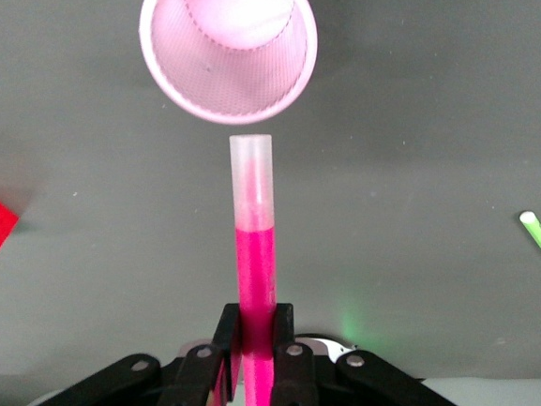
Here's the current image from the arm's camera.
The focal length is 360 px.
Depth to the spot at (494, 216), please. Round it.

0.42 m

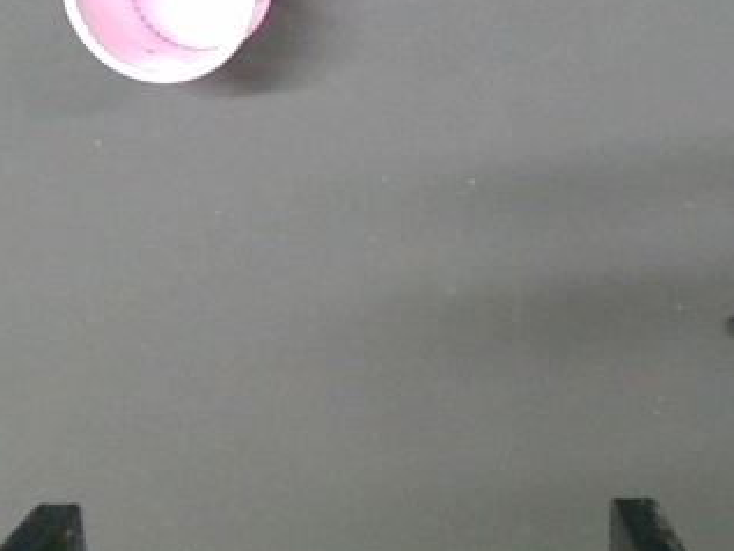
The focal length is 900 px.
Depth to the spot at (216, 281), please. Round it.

0.57 m

